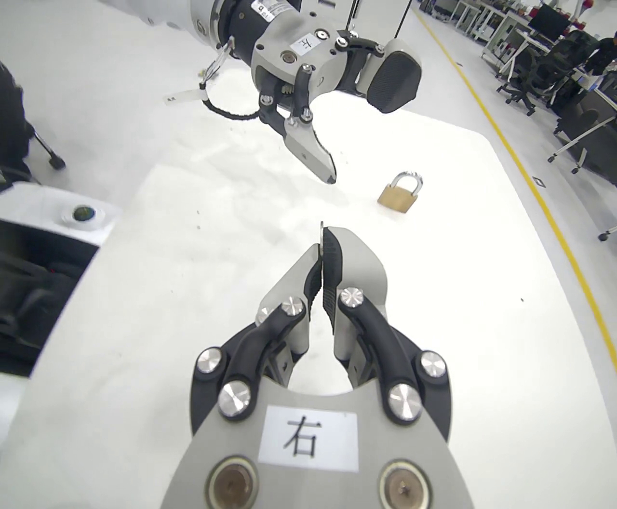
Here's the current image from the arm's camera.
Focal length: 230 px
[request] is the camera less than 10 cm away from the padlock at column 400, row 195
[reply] No.
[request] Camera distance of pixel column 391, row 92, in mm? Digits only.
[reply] 209
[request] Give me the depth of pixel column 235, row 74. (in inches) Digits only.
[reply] 18.1
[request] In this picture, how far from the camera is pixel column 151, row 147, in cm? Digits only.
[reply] 126.9
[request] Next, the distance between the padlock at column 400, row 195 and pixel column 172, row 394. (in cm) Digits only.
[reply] 32.0
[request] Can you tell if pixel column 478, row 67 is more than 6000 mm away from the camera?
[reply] No.
